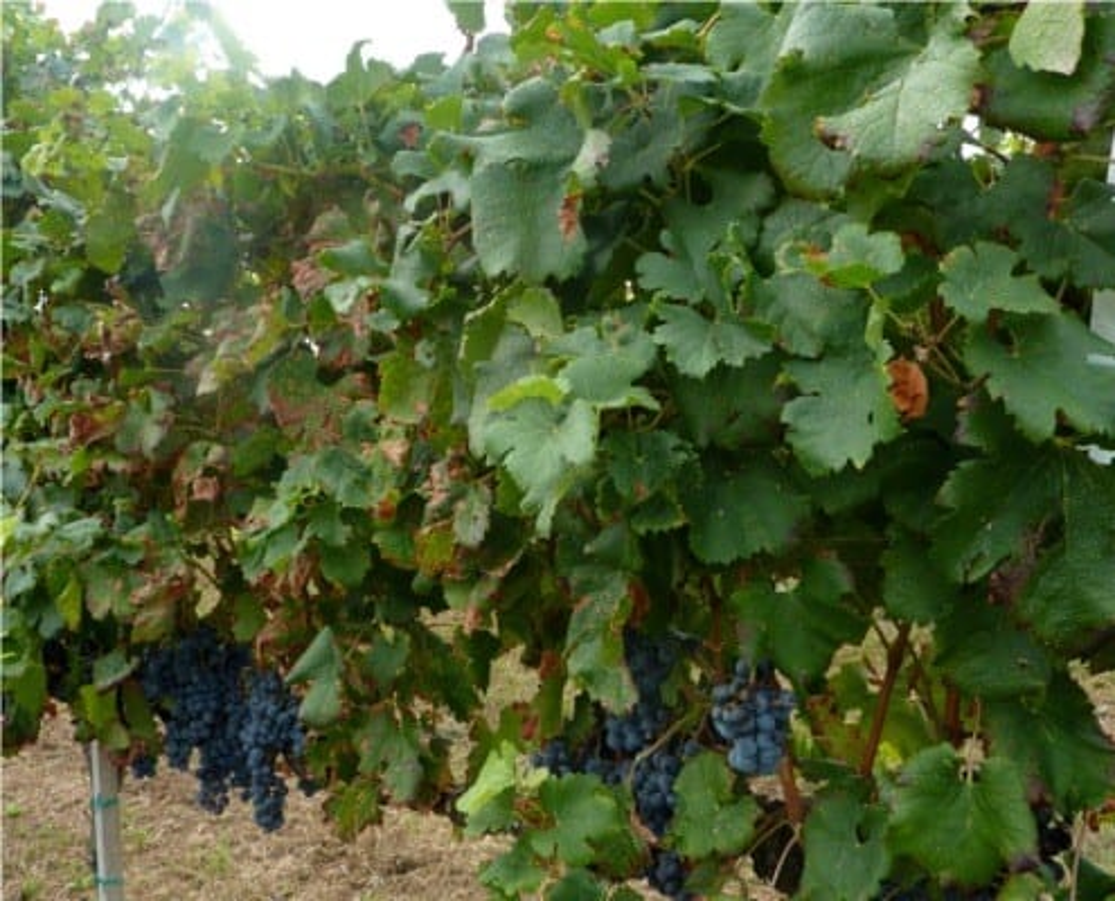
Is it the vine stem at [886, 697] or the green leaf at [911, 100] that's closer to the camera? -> the green leaf
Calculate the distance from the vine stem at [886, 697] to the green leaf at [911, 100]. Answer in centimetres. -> approx. 52.0 centimetres
